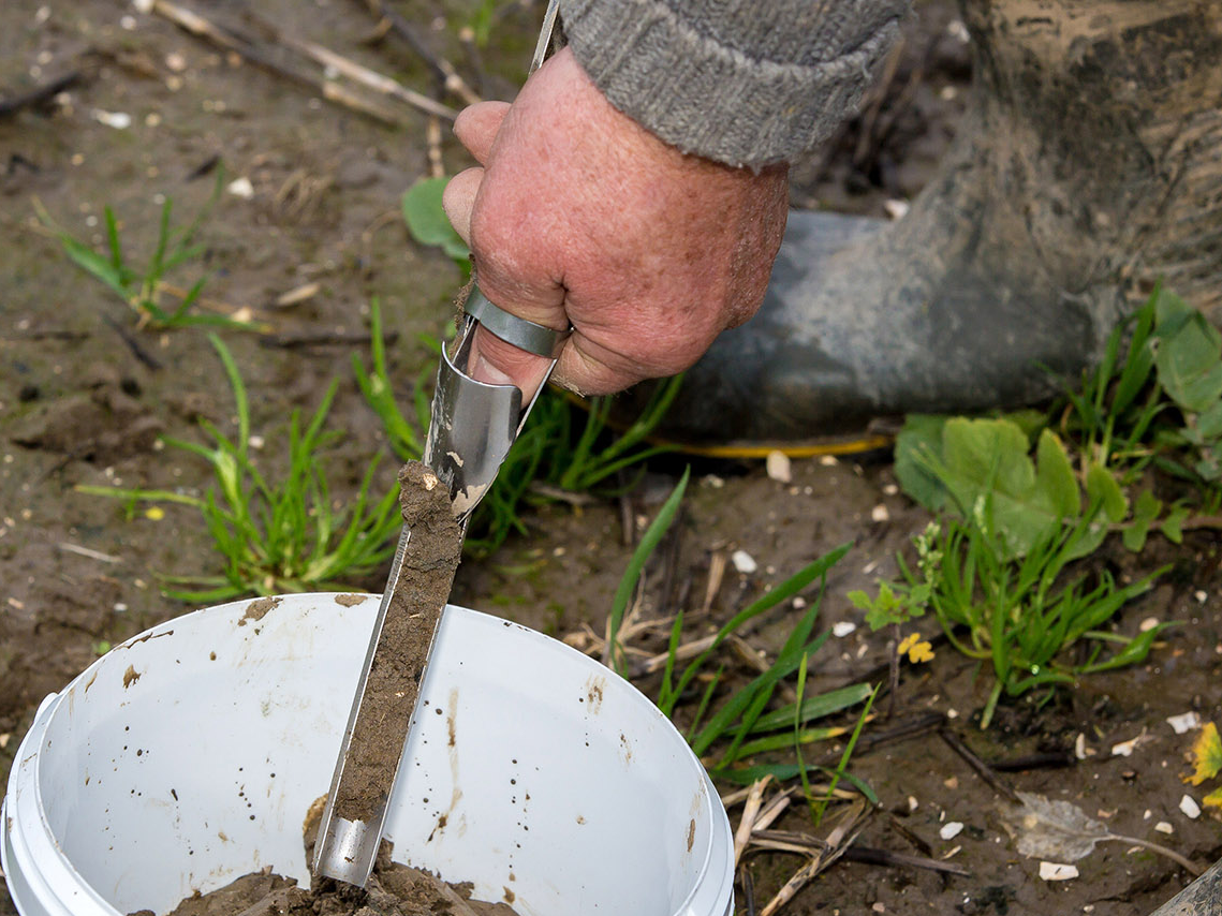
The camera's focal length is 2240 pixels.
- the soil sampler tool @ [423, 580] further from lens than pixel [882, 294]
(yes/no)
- no
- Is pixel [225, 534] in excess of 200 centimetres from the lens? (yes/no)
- no
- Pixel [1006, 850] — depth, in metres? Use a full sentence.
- Pixel [1006, 850] has a depth from the camera of 1.004 metres.
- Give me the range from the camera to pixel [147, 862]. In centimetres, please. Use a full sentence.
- Pixel [147, 862] appears at a camera distance of 94.6 centimetres.
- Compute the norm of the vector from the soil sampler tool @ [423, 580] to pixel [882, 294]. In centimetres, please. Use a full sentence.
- As the crow flies, the soil sampler tool @ [423, 580] to pixel [882, 294] is 46.4 centimetres.
